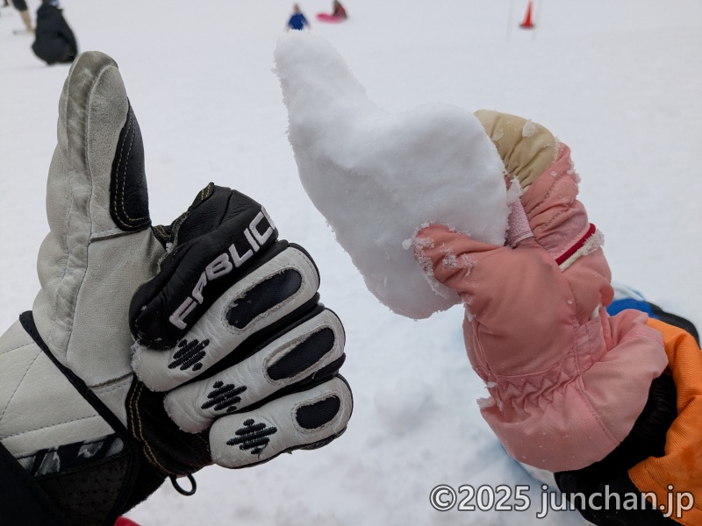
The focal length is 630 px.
larger of pair the black padded knuckle section seen at (203, 263) and the lump of packed snow seen at (388, 174):
the lump of packed snow
required jaw opening for the black padded knuckle section seen at (203, 263):
1.4 in
object width the glove thumb seen at (95, 223):
1.6 in
